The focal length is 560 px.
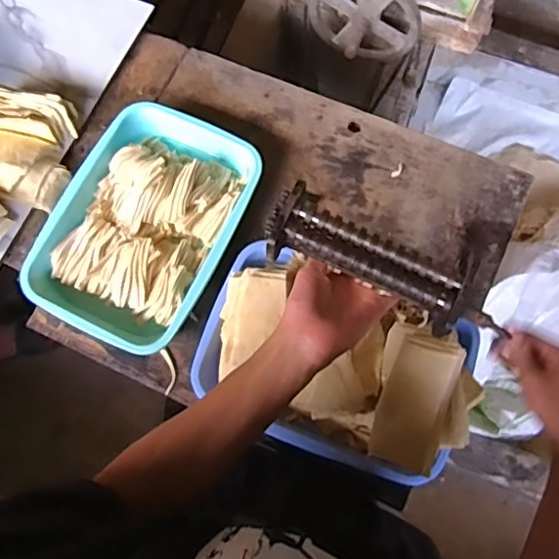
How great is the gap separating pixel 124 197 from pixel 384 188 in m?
0.349

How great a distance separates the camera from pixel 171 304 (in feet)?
2.292

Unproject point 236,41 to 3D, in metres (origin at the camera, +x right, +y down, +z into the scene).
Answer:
(-0.084, -0.472, 1.100)

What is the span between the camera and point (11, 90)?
2.363ft

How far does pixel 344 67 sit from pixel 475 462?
3.094 feet

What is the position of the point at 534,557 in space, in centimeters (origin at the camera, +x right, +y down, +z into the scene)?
(21.8, 23.8, 47.5)

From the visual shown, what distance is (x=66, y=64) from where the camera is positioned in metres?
0.822

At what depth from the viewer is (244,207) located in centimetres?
71.3

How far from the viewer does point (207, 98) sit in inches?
31.87

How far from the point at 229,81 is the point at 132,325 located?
382mm

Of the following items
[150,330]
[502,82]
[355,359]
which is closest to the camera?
[355,359]

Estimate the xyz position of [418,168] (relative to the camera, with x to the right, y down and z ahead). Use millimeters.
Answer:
(191, -152, 761)

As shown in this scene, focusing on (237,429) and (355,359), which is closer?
(237,429)

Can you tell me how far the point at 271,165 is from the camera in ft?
2.572

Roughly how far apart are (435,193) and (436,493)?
0.967 m

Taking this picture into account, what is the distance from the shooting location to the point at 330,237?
0.483 m

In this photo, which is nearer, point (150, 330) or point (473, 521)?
point (150, 330)

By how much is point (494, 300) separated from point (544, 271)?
13.1 cm

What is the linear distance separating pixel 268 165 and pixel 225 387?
395 millimetres

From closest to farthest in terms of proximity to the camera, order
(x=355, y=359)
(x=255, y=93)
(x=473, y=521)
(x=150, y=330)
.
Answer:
(x=355, y=359)
(x=150, y=330)
(x=255, y=93)
(x=473, y=521)

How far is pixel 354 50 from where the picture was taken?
3.154 ft

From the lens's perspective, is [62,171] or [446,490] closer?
[62,171]

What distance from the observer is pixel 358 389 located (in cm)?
60.1
